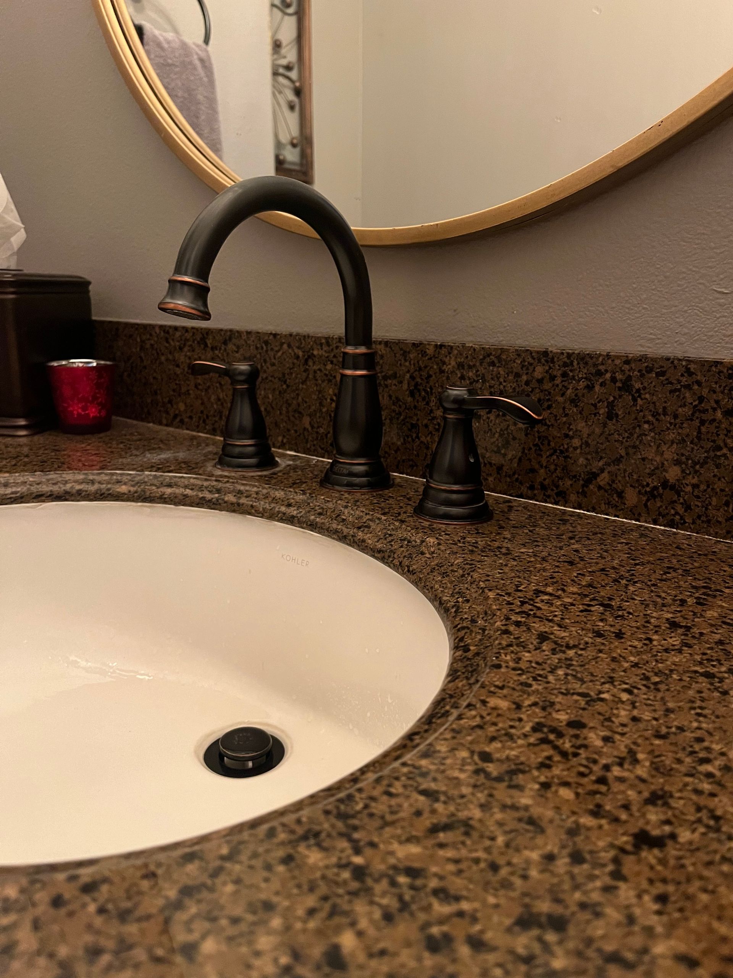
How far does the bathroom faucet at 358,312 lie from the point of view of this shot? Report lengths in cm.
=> Roughly 86.4cm
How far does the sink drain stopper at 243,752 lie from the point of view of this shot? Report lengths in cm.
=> Roughly 77.8cm
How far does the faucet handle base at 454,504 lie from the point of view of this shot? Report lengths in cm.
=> Roughly 81.2cm
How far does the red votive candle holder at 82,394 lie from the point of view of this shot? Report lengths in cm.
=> Roughly 106.9cm
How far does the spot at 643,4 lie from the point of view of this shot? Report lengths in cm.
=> Roughly 77.6cm
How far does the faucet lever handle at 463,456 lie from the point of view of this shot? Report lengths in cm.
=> Roughly 81.3cm
